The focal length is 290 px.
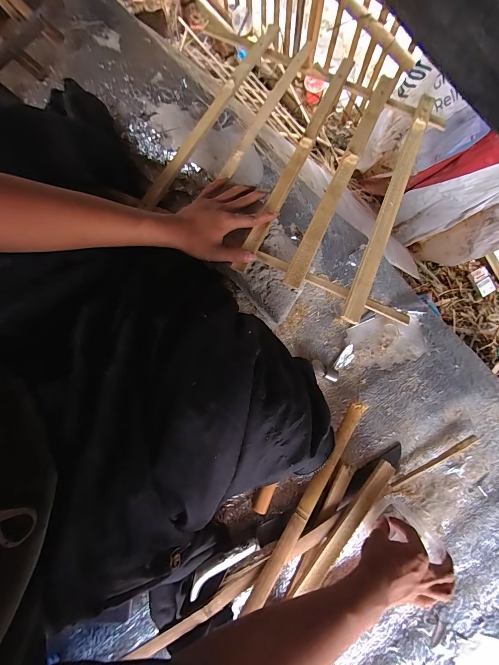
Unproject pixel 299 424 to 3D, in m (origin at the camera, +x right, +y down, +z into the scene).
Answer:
(0.055, 0.102, 0.320)

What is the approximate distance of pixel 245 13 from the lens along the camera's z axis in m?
1.34

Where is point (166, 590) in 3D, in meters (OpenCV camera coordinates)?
(-0.124, 0.386, 0.435)

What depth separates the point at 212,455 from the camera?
0.946ft

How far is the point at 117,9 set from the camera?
0.62 m

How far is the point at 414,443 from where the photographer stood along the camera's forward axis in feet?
1.67

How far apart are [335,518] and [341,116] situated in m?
1.60

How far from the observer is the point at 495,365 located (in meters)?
1.01

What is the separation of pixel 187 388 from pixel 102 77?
0.70 m

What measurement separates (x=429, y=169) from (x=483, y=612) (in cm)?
99.8

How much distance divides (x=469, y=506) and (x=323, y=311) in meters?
0.41

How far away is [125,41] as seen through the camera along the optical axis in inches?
25.75

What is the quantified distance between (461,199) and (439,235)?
249 millimetres

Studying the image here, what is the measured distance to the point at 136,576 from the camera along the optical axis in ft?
1.06

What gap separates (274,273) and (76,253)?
0.928ft

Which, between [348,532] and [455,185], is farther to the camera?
[455,185]

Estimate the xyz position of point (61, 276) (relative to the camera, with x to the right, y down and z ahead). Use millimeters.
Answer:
(-250, -75, 387)

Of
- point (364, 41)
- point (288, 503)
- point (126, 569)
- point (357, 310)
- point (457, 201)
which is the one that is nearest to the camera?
point (126, 569)

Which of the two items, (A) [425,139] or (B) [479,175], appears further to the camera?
(A) [425,139]

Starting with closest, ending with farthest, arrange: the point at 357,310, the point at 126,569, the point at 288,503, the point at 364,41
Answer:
the point at 126,569 < the point at 357,310 < the point at 288,503 < the point at 364,41

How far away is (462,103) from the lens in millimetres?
709

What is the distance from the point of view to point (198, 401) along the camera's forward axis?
29.3 cm

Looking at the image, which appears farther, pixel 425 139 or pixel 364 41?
pixel 364 41
